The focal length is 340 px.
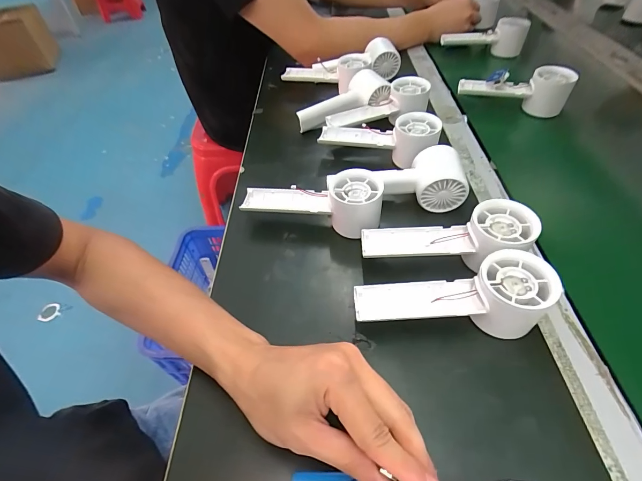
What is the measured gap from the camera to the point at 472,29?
75.0 centimetres

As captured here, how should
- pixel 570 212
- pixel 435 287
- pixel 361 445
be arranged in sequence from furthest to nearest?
pixel 570 212 → pixel 435 287 → pixel 361 445

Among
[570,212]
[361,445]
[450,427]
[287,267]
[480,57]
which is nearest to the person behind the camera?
[361,445]

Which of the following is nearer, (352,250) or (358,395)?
(358,395)

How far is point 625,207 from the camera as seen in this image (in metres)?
0.619

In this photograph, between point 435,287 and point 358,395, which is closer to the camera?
point 358,395

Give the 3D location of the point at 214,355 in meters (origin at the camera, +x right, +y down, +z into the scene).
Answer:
(-0.076, 0.082, 0.239)

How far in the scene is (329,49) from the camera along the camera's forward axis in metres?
0.730

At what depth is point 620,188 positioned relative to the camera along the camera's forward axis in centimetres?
60.8

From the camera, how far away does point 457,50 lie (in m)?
0.712

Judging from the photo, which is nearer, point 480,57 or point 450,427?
point 450,427

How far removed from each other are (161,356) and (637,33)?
134.6 centimetres

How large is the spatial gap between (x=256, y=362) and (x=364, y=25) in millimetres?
684

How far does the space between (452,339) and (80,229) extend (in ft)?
1.190

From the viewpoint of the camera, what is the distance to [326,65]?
606 mm

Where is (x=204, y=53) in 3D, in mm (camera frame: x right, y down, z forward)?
(-241, -386, 694)

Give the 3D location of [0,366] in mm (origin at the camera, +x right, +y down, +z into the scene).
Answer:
(-221, 87, 232)

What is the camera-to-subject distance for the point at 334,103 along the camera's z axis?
0.528 metres

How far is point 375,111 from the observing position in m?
0.495

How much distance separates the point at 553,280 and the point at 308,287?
0.688 feet

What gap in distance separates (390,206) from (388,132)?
10.6cm

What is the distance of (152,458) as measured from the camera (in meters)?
0.373

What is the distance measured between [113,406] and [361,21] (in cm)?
74.6
